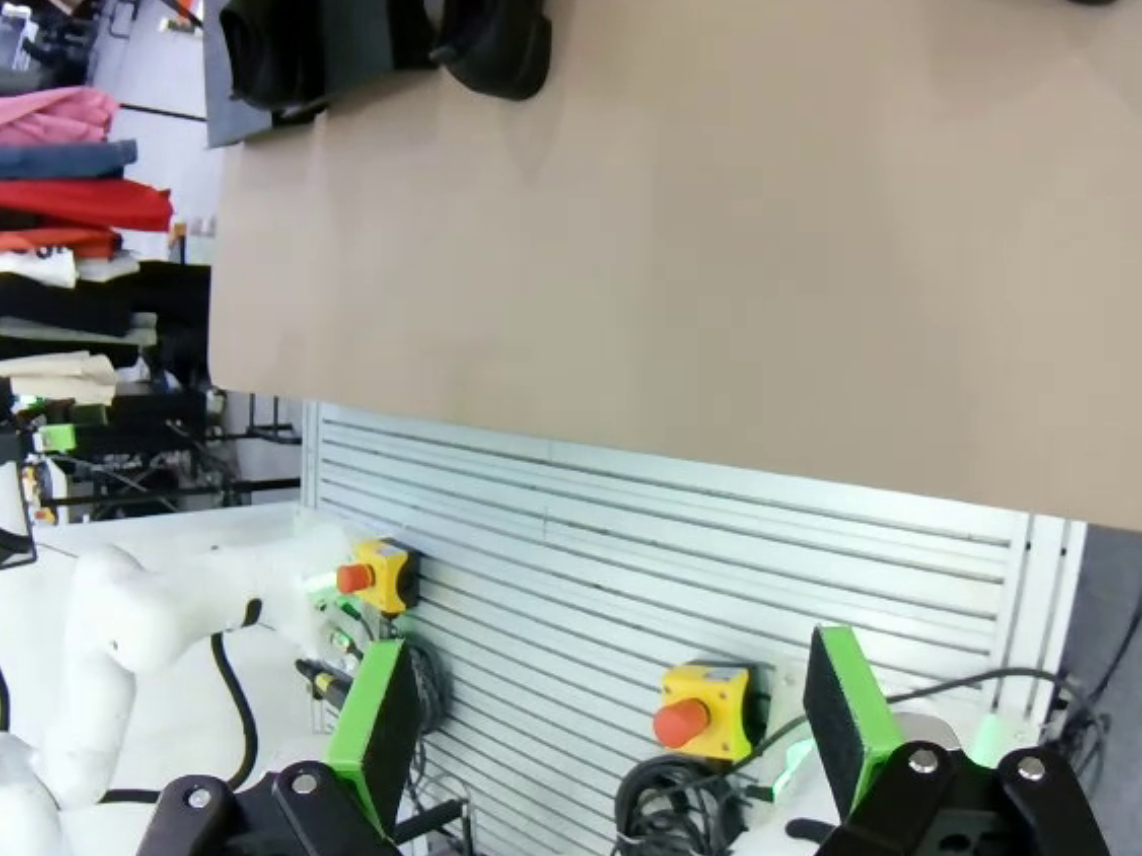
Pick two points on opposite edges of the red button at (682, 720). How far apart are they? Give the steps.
Real size ~ 4.9 cm
Edges: (655, 734), (706, 709)
Apparent size = sqrt((706 - 655)**2 + (734 - 709)**2) = 57 px
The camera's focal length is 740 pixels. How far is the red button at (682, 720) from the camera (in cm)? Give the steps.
Distance = focal length * real size / apparent size = 740 * 4.9 / 57 = 63.6 cm
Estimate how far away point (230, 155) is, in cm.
98.0
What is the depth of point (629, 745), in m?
0.75
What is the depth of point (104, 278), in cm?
171.0
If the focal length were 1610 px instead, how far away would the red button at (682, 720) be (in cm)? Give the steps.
Distance = focal length * real size / apparent size = 1610 * 4.9 / 57 = 138.4 cm
